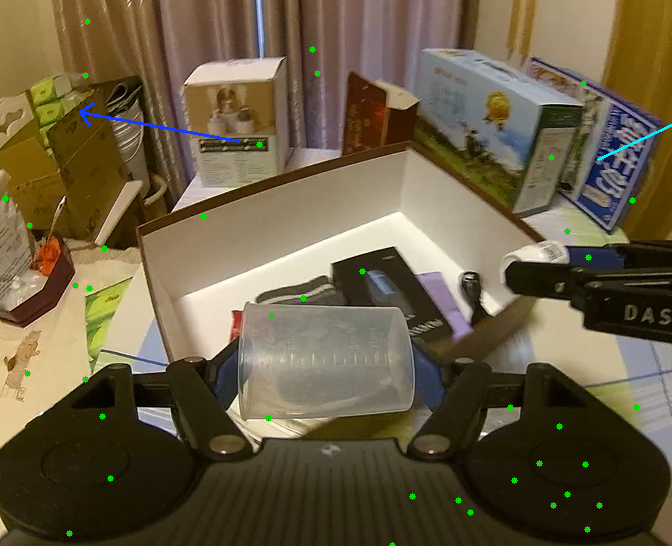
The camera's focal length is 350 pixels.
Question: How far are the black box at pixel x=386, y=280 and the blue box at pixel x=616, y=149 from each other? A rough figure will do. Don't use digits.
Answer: Forty-seven centimetres

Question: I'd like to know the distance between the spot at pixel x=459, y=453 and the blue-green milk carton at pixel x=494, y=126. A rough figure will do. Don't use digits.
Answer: Fifty centimetres

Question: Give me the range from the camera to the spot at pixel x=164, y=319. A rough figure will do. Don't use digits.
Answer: Twenty-six centimetres

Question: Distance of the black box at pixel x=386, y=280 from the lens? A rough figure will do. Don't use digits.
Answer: Thirty-six centimetres

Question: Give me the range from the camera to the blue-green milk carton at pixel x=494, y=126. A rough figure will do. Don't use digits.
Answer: Forty-four centimetres

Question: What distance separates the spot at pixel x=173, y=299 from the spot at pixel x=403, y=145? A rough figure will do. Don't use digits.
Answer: Thirty-four centimetres

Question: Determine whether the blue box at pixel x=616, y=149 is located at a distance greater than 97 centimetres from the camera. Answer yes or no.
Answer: No

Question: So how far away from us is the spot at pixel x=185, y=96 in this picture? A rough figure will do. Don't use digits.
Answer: Forty-two centimetres

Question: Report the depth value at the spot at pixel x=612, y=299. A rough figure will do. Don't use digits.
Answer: Ten centimetres

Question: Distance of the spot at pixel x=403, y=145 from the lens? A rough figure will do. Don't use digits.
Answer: Forty-two centimetres

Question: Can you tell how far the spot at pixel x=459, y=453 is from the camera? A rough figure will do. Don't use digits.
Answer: Six centimetres

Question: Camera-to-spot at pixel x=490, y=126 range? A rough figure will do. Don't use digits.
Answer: Forty-five centimetres

